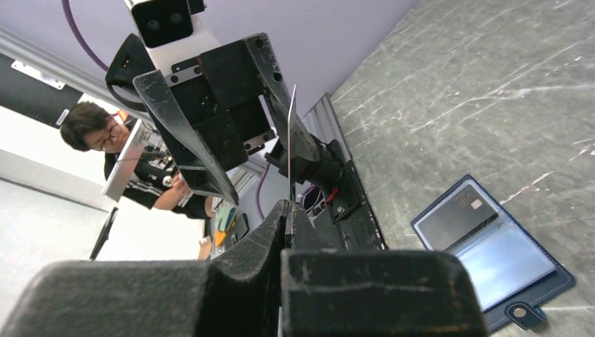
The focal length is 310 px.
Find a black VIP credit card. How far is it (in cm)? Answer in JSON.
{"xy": [453, 221], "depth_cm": 37.3}
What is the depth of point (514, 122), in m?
0.381
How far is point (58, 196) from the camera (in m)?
2.748
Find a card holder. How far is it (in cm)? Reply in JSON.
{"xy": [517, 309], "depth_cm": 28.9}
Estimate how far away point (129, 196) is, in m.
1.500
